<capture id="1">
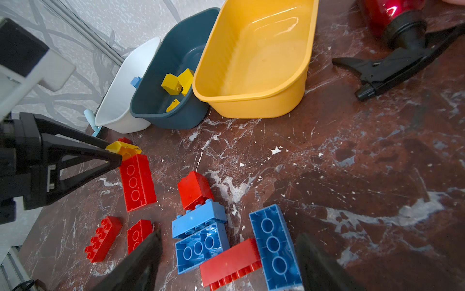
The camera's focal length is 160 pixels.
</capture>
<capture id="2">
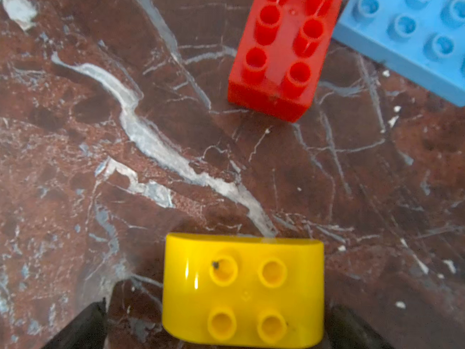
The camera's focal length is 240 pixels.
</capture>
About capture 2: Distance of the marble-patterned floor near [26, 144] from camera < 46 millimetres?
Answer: Nope.
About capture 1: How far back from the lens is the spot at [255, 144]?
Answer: The camera is 235 millimetres from the spot at [255, 144].
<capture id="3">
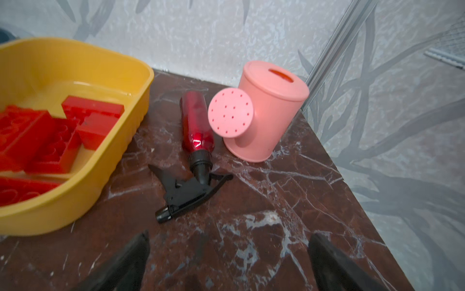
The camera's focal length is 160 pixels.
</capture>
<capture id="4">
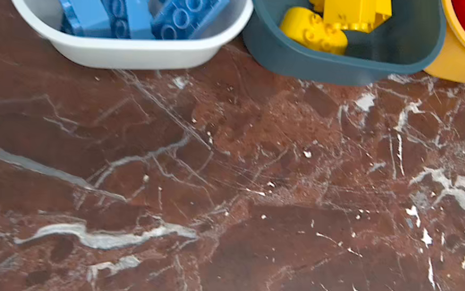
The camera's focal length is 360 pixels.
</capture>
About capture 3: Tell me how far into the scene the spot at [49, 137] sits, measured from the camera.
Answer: Close to 181 millimetres.
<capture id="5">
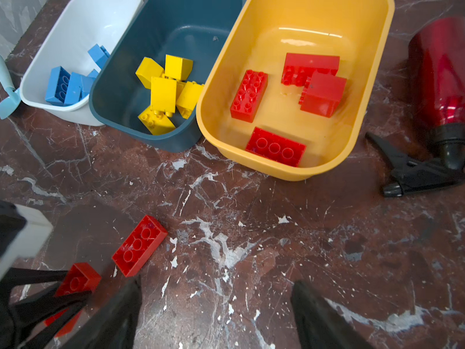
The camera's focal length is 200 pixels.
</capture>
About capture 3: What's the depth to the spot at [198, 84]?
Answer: Looks like 397 millimetres.
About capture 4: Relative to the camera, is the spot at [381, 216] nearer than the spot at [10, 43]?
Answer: Nope.
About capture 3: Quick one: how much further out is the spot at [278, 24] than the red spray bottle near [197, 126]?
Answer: Around 162 millimetres deeper.
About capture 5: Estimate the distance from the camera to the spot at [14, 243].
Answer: About 126 millimetres.
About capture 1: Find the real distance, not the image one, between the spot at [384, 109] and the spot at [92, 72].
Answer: ~923 millimetres
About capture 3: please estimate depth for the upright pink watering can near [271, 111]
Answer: I'd estimate 205 millimetres.
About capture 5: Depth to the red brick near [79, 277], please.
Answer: Somewhere near 210 millimetres.
